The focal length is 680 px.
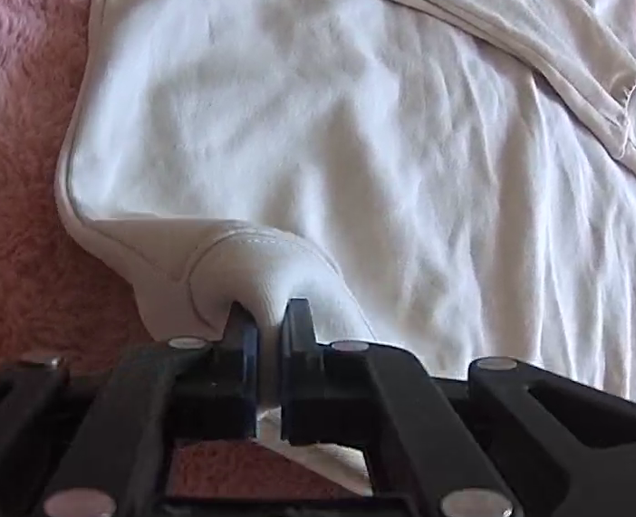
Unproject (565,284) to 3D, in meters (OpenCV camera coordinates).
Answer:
(0.157, 0.020, 0.410)

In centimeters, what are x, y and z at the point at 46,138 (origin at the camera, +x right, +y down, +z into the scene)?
(-10.8, -4.6, 24.9)

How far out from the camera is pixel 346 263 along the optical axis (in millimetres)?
317

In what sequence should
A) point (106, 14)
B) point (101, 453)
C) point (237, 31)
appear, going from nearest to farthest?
point (101, 453)
point (106, 14)
point (237, 31)

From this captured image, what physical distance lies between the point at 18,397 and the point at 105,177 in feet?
0.613

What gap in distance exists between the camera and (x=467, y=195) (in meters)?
0.380

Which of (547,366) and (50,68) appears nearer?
(50,68)

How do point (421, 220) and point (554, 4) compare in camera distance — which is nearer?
point (421, 220)

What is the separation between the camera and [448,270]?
351 millimetres

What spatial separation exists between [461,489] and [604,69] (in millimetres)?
529

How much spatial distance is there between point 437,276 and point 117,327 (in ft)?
0.560

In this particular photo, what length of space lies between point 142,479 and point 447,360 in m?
0.275

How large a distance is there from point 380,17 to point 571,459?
0.365m

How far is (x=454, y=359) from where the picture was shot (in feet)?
1.086

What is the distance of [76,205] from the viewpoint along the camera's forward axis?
238mm

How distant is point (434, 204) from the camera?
36.4 centimetres

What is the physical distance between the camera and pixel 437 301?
1.112ft

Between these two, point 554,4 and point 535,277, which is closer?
point 535,277

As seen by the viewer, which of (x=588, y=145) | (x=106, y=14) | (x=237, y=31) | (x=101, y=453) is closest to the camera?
(x=101, y=453)

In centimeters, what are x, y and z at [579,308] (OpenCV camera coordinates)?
(16.7, 3.6, 41.0)

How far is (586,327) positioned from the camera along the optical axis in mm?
407

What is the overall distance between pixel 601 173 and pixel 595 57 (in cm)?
11.1

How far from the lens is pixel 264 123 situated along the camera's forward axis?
317 mm
